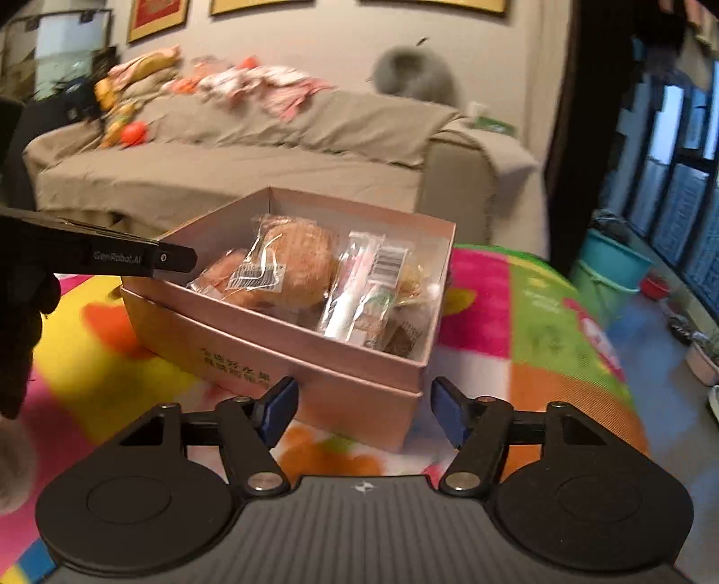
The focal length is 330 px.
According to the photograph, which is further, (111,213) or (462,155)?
(111,213)

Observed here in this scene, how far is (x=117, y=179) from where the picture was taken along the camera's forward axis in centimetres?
91.9

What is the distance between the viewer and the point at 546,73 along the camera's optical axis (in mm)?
710

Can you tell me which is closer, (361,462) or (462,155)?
(361,462)

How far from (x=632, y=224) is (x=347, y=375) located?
3726 mm

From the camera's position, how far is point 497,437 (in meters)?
0.07

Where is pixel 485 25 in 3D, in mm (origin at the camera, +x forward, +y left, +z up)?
(973, -507, 1158)

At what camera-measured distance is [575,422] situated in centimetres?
7.4

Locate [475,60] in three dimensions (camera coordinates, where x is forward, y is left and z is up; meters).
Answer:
(1.075, -0.465, 1.012)

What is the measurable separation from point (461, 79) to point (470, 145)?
0.85 m

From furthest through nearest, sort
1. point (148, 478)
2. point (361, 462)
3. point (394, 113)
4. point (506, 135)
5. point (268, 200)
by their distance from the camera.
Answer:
point (394, 113), point (506, 135), point (268, 200), point (361, 462), point (148, 478)

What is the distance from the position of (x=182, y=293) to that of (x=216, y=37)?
6.549 ft

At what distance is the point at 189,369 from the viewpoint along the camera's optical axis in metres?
0.19

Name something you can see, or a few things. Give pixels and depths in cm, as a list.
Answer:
- pale pink box [288, 335]: 12.8 cm
- teal basin [611, 265]: 98.5 cm
- tan-covered sofa [225, 166]: 97.0 cm
- orange-red ball [134, 133]: 124.1 cm
- grey neck pillow [414, 74]: 114.7 cm
- play mat [539, 324]: 27.4 cm

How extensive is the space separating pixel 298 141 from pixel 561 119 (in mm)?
1003

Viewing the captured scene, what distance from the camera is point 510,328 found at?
0.27m

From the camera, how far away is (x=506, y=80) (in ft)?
3.55

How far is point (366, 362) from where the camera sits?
0.404 ft
